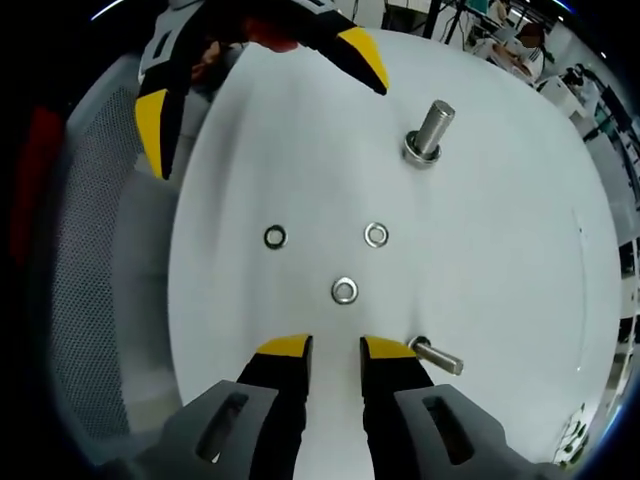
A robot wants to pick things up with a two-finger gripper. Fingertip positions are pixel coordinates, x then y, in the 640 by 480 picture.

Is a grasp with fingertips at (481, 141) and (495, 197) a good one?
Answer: No

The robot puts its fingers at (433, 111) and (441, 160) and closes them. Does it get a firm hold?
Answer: Yes

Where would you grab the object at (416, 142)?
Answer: [[405, 115], [455, 151]]

